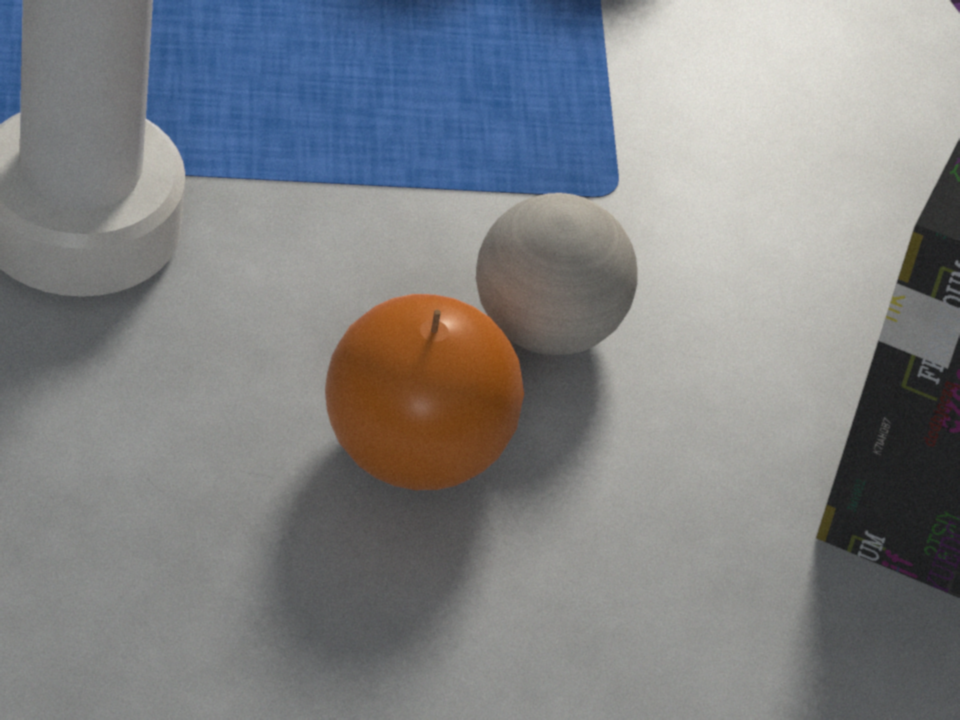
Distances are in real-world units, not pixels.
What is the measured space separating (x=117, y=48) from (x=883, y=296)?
1.105ft

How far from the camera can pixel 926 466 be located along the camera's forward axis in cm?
117.7

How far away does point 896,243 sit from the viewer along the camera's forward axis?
1.340 metres

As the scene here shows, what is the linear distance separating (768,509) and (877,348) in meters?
0.112

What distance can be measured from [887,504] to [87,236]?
1.053ft

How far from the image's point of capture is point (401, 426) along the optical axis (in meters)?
1.174

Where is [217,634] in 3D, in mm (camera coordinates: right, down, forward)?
(-95, 99, 1165)

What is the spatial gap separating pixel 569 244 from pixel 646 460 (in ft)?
0.292

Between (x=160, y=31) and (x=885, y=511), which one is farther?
(x=160, y=31)

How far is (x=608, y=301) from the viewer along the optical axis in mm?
1238

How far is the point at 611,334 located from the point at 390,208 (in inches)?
4.24

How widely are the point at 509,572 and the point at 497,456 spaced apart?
0.043m

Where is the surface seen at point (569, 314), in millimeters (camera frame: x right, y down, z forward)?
(34, -17, 1234)

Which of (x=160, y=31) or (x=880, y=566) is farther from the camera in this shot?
(x=160, y=31)

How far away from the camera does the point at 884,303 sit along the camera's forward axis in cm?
131.6

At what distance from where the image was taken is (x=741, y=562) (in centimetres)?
121.6

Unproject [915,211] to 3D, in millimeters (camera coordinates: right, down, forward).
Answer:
(183, -62, 1354)

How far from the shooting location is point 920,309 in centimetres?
112.6

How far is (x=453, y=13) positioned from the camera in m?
1.401

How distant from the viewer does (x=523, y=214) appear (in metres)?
1.243
